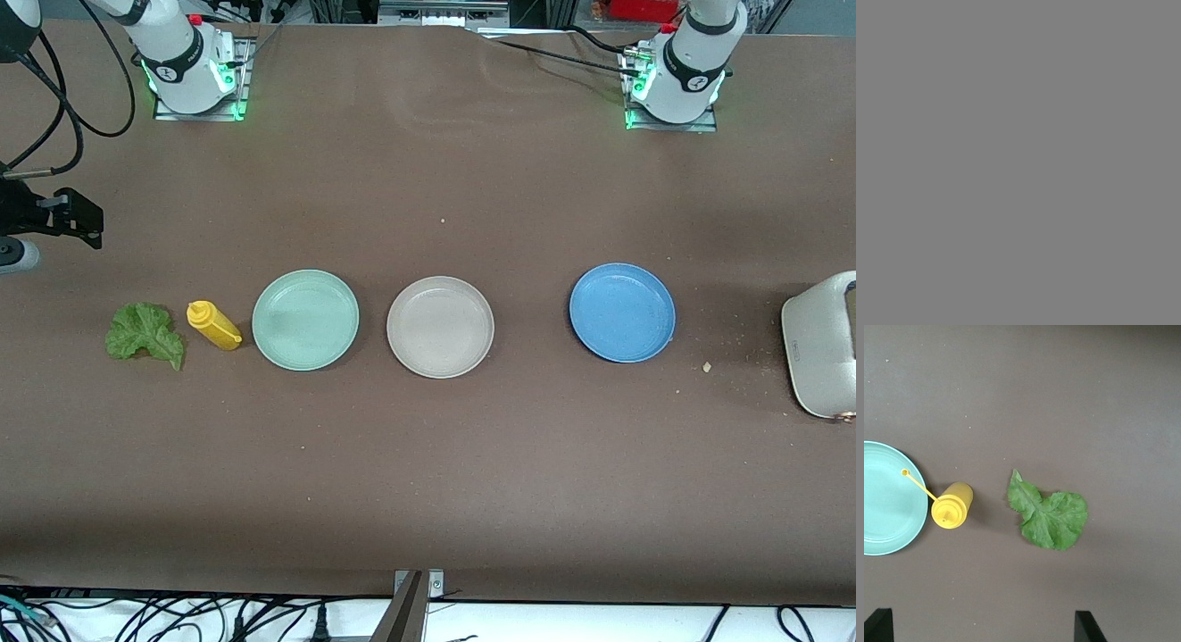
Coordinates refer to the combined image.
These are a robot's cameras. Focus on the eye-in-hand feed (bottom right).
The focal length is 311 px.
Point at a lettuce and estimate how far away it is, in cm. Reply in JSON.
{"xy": [1049, 516], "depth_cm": 55.5}
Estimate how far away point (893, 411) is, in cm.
52.5
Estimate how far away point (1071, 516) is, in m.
0.558
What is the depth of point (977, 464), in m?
0.547
